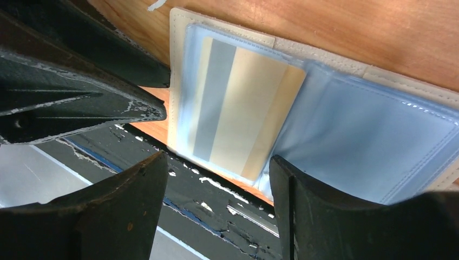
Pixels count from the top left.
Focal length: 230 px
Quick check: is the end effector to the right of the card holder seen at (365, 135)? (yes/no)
no
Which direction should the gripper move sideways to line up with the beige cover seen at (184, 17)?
left
